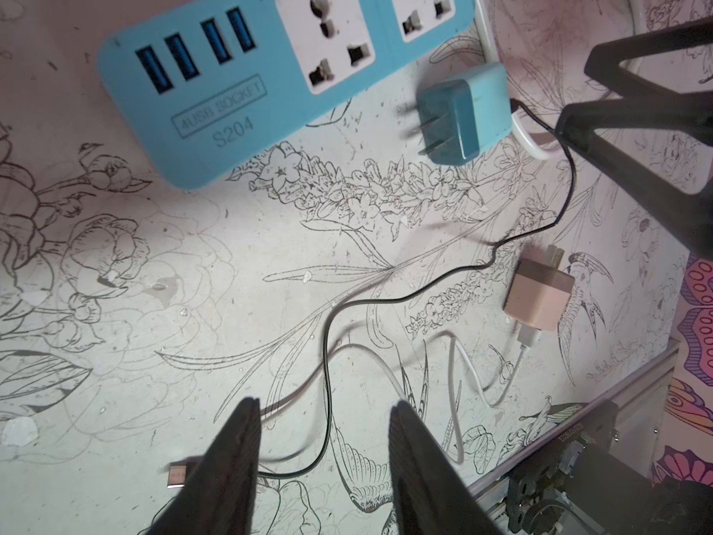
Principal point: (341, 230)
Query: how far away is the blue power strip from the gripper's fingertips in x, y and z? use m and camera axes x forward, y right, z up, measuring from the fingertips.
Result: (0.017, -0.039, 0.095)
